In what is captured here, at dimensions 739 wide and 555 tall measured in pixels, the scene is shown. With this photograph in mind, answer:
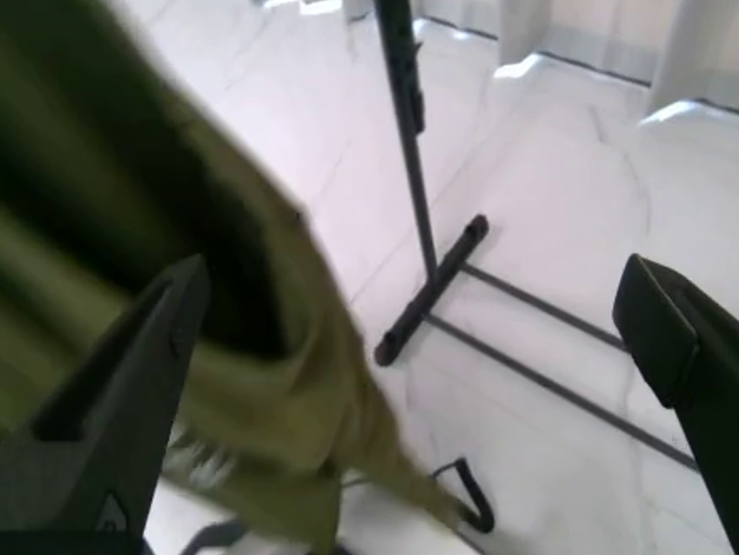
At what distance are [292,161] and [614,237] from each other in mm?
815

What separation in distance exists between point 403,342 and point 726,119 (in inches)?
36.72

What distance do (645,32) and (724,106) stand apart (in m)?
0.254

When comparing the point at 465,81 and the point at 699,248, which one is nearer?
the point at 699,248

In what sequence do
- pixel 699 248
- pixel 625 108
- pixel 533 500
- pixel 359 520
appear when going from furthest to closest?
1. pixel 625 108
2. pixel 699 248
3. pixel 533 500
4. pixel 359 520

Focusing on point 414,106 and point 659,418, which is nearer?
point 414,106

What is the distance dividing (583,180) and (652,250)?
0.232 metres

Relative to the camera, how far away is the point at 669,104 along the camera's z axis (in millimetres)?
1289

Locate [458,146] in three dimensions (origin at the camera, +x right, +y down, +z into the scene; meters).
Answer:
(0.224, -0.330, 1.377)

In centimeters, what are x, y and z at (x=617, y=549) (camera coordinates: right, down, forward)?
(40.5, 44.3, 86.9)

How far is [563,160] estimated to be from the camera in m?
1.295

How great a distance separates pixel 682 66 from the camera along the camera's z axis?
120.3 cm

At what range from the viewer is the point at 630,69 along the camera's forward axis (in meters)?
1.359

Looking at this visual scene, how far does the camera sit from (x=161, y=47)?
72.07 inches

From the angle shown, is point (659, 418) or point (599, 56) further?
point (599, 56)

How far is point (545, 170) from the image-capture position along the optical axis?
129.0 centimetres

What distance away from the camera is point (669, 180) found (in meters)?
1.213

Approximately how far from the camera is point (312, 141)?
1.474 m

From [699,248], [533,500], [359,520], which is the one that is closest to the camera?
[359,520]

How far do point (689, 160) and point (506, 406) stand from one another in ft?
2.379

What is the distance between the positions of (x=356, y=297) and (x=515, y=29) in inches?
32.05

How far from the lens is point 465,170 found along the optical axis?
4.381ft

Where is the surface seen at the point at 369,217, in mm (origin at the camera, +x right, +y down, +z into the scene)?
(0, -145, 1309)
